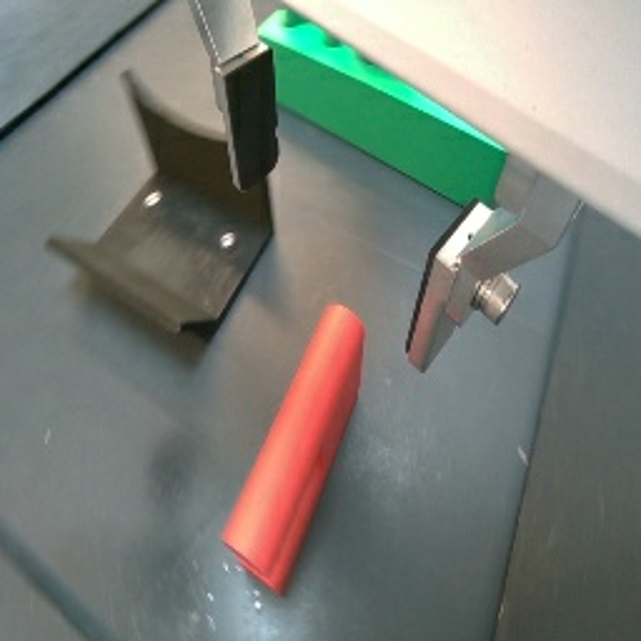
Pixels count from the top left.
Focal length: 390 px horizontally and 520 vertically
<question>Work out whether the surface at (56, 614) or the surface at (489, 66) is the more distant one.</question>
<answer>the surface at (56, 614)</answer>
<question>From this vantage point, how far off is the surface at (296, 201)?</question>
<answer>approximately 32.6 cm</answer>
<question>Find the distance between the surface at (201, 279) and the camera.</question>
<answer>approximately 28.6 cm</answer>
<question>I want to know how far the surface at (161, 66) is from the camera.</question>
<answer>approximately 42.3 cm</answer>
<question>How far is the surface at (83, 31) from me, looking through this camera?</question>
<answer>approximately 42.5 cm</answer>
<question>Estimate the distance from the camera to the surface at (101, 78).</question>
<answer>approximately 41.7 cm</answer>
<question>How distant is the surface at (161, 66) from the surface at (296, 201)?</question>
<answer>approximately 22.5 cm</answer>
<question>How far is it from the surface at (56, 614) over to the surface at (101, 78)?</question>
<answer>approximately 39.3 cm</answer>
